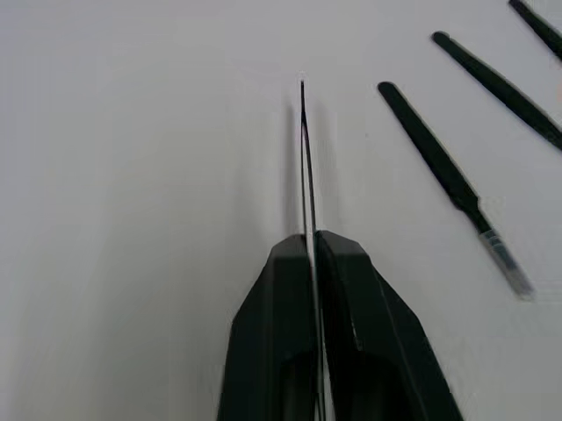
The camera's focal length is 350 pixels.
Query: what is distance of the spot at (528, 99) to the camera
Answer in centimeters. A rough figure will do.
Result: around 16 centimetres
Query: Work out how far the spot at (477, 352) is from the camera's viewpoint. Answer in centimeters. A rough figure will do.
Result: around 10 centimetres
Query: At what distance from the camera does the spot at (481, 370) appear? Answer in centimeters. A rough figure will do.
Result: around 9 centimetres
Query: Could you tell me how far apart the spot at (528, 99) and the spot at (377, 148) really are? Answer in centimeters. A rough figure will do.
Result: around 8 centimetres
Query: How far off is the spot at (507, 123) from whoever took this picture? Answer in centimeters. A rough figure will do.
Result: around 15 centimetres
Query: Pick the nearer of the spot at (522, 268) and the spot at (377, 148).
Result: the spot at (522, 268)
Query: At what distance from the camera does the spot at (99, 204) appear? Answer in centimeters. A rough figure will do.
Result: around 12 centimetres
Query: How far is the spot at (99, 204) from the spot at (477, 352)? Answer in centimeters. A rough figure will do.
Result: around 13 centimetres
